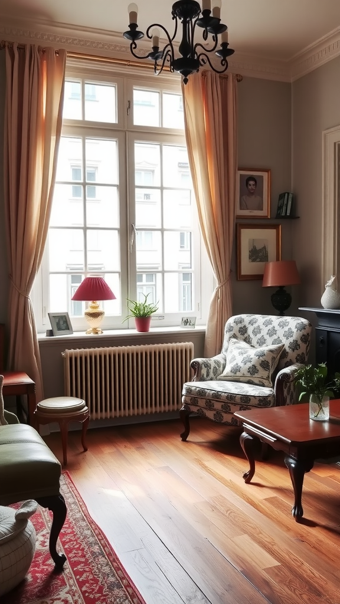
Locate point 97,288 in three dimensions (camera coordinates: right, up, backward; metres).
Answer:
(-0.59, 0.11, -4.22)

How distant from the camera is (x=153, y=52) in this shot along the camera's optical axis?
2.92 m

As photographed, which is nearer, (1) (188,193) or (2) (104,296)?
(2) (104,296)

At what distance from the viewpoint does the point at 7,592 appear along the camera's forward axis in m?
2.16

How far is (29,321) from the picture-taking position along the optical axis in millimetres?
4180

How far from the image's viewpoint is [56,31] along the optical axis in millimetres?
4301

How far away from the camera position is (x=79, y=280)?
4.67 meters

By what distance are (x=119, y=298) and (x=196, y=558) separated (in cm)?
271

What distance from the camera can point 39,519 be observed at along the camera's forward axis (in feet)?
9.26

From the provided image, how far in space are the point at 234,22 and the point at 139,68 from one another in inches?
35.6

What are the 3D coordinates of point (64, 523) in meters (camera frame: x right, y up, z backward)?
(-0.56, -1.17, -2.75)

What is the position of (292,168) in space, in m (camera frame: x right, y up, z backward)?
(1.24, 1.35, -5.28)

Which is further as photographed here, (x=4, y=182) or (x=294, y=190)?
(x=294, y=190)

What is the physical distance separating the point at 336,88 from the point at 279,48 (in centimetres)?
68

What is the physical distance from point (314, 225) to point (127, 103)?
2075mm

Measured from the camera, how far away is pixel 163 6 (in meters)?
4.01

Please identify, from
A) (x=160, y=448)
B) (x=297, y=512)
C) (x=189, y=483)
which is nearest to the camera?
(x=297, y=512)

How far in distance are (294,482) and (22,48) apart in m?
3.81

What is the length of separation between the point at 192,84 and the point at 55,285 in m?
2.19

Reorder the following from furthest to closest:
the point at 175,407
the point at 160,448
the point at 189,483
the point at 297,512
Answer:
1. the point at 175,407
2. the point at 160,448
3. the point at 189,483
4. the point at 297,512

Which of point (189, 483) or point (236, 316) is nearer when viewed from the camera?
point (189, 483)

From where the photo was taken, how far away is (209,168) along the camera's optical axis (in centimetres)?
482

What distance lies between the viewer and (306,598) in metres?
2.10
